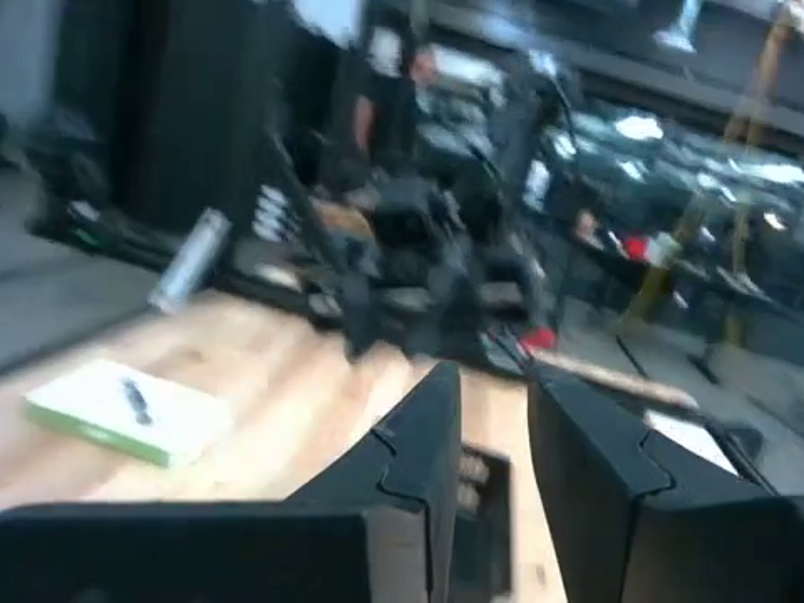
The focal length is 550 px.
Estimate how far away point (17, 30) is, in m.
3.079
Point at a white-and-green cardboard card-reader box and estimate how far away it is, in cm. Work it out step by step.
Position in the image: (111, 404)
Edge pixels: (49, 383), (214, 440)
Span in the image = √((214 - 49)² + (440 - 383)²) = 175 px
True span ≈ 13.1 cm
Depth = focal length · true span / span in the image = 550 · 13.1 / 175 = 41.2 cm
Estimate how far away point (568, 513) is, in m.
0.082
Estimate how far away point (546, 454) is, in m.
0.091
